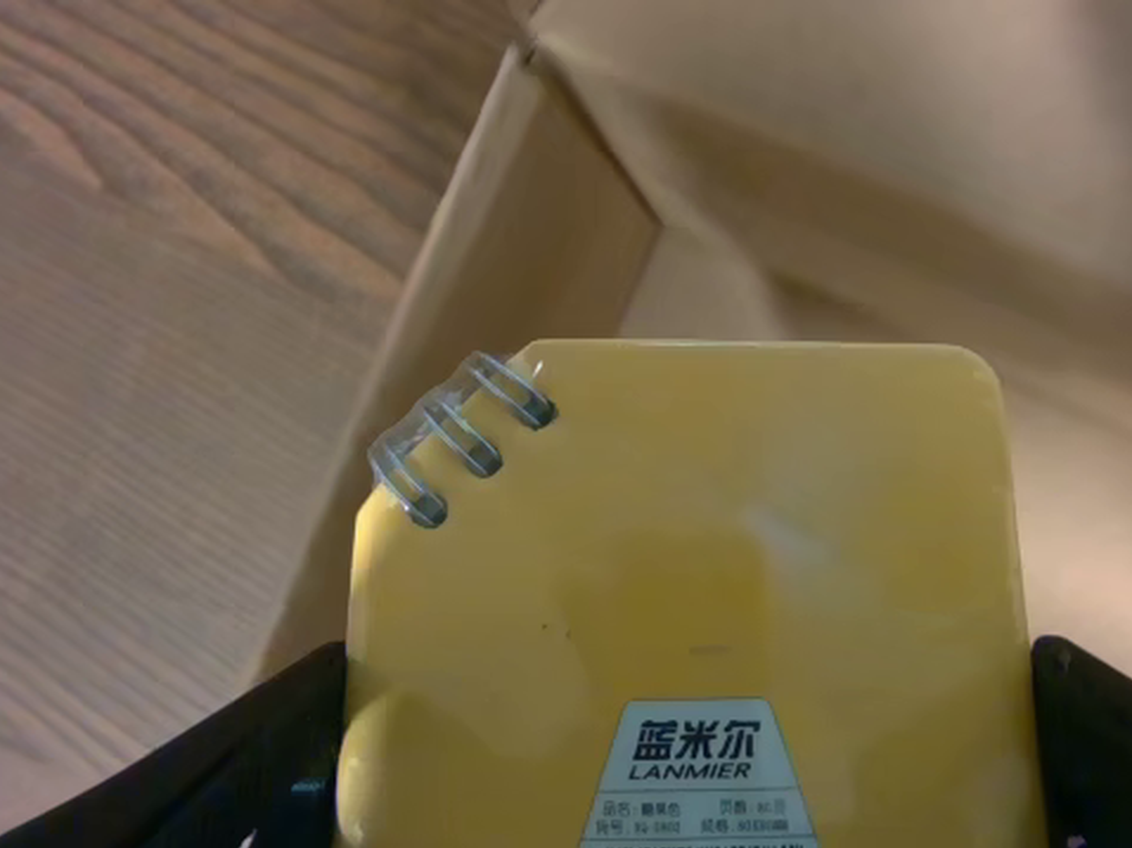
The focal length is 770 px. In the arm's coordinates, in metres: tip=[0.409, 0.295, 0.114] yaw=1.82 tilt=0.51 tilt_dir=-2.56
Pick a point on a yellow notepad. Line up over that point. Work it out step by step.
Yellow notepad: at (685, 624)
Spot straight below the gripper: (680, 705)
Gap right in the picture ≈ 0.003 m
Gap up in the picture ≈ 0.013 m
Picture right, in the arm's axes = (cos(yaw), sin(yaw)) = (cos(1.82), sin(1.82)) = (-0.247, 0.969)
Picture up, in the arm's axes = (-sin(yaw), cos(yaw)) = (-0.969, -0.247)
Move = gap right · picture right + gap up · picture up = 0.003 · (-0.247, 0.969) + 0.013 · (-0.969, -0.247) = (-0.013, 0.000) m
Goal = tip + move = (0.409, 0.295) + (-0.013, 0.000) = (0.396, 0.295) m
Length of the move = √((-0.013)² + 0.000²) = 0.013 m
Already lined up (within 0.02 m)? 0.013 < 0.02, so yes
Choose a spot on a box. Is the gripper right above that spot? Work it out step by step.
Box: at (770, 166)
Spot straight below the gripper: (680, 705)
Gap right in the picture ≈ 0.009 m
Gap up in the picture ≈ 0.080 m
Picture right, in the arm's axes = (cos(yaw), sin(yaw)) = (cos(1.82), sin(1.82)) = (-0.247, 0.969)
Picture up, in the arm's axes = (-sin(yaw), cos(yaw)) = (-0.969, -0.247)
Move = gap right · picture right + gap up · picture up = 0.009 · (-0.247, 0.969) + 0.080 · (-0.969, -0.247) = (-0.080, -0.011) m
Goal = tip + move = (0.409, 0.295) + (-0.080, -0.011) = (0.329, 0.284) m
Length of the move = √((-0.080)² + (-0.011)²) = 0.081 m
Lined up (within 0.02 m)? 0.081 ≥ 0.02, so no
